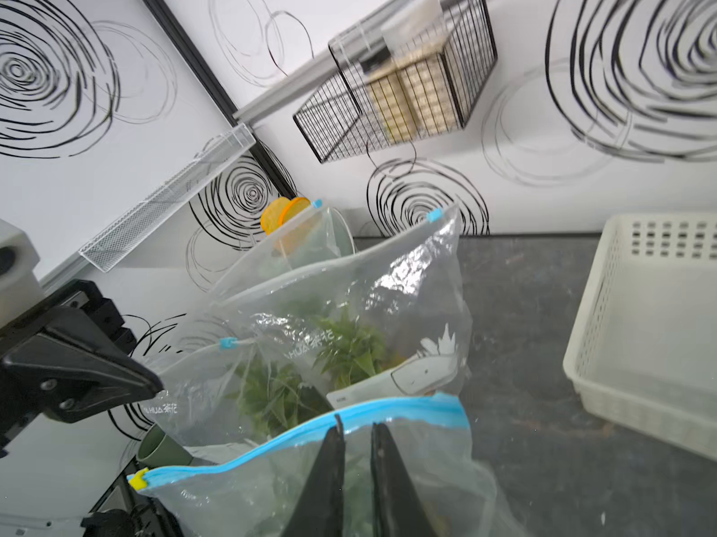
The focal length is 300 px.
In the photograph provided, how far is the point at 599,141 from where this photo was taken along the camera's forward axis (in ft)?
1.476

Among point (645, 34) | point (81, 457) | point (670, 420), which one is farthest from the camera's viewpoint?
point (81, 457)

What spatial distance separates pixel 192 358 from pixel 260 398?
0.086 meters

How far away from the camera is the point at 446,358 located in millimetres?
333

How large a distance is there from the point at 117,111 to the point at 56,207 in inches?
9.15

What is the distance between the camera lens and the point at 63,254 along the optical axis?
0.611 m

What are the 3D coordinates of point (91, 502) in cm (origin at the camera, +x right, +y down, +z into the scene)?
(-59.3, 48.7, 66.6)

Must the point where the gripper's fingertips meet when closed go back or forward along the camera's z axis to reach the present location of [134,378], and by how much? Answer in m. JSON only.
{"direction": "forward", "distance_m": 0.098}

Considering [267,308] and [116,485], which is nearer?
[267,308]

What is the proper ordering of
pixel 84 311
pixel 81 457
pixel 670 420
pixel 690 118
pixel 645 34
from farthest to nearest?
pixel 81 457
pixel 690 118
pixel 645 34
pixel 670 420
pixel 84 311

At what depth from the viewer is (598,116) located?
430 mm

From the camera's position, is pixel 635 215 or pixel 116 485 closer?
pixel 635 215

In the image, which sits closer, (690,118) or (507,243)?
(690,118)

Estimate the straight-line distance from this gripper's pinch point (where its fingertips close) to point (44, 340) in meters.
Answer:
0.218

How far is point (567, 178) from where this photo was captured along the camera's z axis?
511 mm

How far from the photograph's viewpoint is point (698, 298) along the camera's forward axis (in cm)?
37.4

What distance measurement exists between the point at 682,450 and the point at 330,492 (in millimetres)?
423

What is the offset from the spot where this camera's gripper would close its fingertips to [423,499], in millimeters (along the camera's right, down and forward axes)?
(33, 59, 57)

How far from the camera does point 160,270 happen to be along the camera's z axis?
739 millimetres

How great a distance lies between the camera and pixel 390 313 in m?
0.308

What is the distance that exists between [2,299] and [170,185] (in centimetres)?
60.7

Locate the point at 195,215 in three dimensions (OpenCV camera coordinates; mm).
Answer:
(-430, -132, 792)

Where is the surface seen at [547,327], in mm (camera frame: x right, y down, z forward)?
(282, 82, 448)

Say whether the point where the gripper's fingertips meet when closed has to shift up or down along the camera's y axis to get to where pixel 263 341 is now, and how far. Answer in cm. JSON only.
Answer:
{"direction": "down", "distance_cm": 2.3}

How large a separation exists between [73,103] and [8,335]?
2.189 feet

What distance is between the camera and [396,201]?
0.764 meters

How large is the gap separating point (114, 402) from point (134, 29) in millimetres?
834
